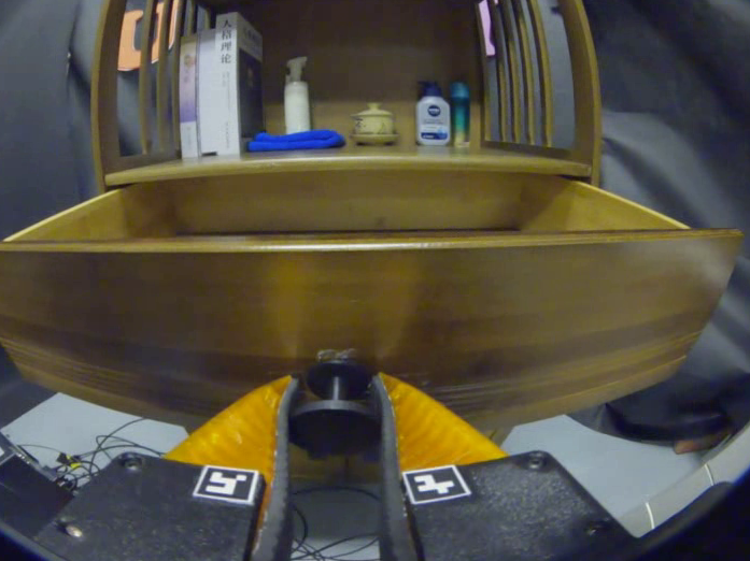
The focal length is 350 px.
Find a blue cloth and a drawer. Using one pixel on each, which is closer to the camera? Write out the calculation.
Blue cloth: pixel (319, 138), depth ~ 50.5 cm
Drawer: pixel (510, 288), depth ~ 13.7 cm
Compare the depths: 13.7 < 50.5
Answer: drawer
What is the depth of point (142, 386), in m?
0.16
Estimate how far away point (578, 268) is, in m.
0.14
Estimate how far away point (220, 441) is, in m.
0.09
